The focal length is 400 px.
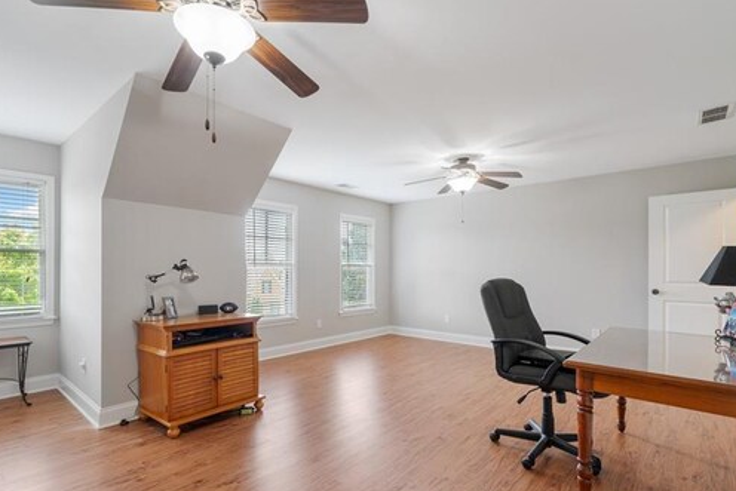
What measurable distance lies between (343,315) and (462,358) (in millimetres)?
1973

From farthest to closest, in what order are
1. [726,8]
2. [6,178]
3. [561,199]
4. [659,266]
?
[561,199], [659,266], [6,178], [726,8]

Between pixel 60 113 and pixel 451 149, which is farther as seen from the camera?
pixel 451 149

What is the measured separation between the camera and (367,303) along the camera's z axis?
7.02 m

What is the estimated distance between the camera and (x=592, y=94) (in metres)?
2.90

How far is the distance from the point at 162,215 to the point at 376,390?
2600mm

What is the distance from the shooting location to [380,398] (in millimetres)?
3744

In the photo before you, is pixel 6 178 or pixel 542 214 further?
pixel 542 214

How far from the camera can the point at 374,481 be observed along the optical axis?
7.52ft

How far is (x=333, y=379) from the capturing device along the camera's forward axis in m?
4.35

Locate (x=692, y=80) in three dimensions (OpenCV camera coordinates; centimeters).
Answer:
(209, -107, 275)

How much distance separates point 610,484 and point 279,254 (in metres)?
4.34

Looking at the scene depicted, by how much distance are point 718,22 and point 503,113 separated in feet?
4.31

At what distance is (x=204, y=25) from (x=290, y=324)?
4534mm

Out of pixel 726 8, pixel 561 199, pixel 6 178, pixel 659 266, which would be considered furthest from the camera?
pixel 561 199

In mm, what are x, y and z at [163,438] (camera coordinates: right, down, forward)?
(-1479, 1394, 2767)

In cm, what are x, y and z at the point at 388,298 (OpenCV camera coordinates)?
(35, 99, 736)

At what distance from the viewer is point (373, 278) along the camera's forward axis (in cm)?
705

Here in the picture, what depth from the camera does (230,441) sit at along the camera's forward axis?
108 inches

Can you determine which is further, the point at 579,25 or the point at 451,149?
the point at 451,149

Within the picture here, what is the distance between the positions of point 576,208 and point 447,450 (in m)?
4.13

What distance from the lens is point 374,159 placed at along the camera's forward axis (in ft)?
14.7

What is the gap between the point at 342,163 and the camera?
467 cm
